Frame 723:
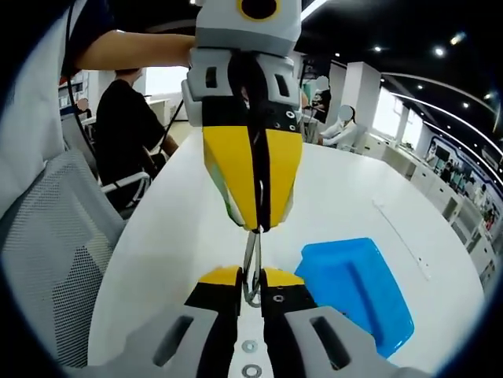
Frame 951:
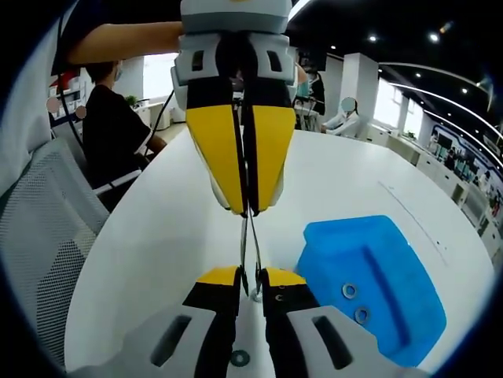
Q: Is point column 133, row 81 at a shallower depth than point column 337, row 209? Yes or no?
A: no
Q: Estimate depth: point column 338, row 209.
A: approximately 242 millimetres
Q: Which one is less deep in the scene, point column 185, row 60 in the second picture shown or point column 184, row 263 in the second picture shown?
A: point column 185, row 60 in the second picture shown
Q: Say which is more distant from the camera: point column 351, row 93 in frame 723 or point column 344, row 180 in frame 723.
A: point column 351, row 93 in frame 723
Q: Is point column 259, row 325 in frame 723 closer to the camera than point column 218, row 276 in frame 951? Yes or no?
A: no
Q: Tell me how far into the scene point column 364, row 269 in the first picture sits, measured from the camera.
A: approximately 186 millimetres
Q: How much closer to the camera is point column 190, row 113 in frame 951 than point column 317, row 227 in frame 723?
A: 217 millimetres
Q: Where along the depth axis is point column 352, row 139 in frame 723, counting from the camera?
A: approximately 1844 millimetres
